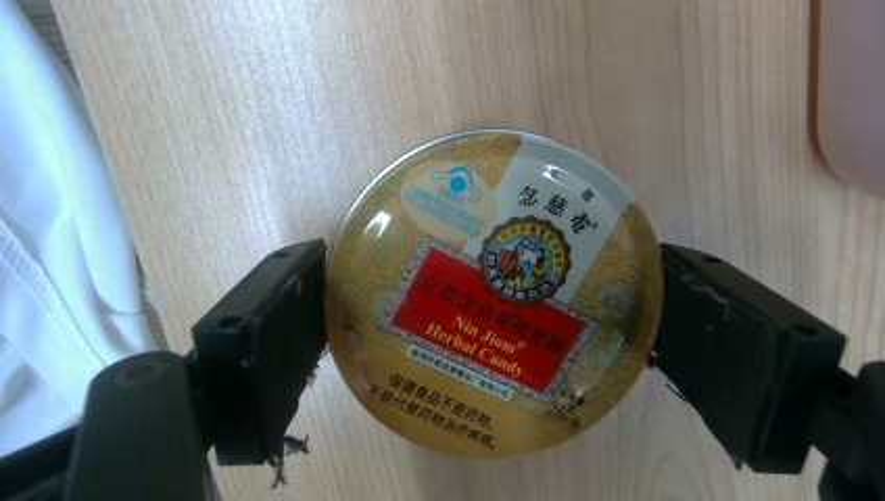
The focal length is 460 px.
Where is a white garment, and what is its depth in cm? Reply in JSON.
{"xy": [72, 320], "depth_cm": 16.2}
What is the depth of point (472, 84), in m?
0.106
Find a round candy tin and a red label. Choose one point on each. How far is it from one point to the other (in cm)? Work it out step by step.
Round candy tin: pixel (495, 276), depth ≈ 8.2 cm
Red label: pixel (514, 339), depth ≈ 8.5 cm
Offset across the image ≈ 1.2 cm
Depth offset = 8.5 − 8.2 = 0.3 cm
Total distance = √(offset across the image² + depth offset²) = √(1.2² + 0.3²) = 1.2 cm
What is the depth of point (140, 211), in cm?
11.1
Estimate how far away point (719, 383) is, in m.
0.076
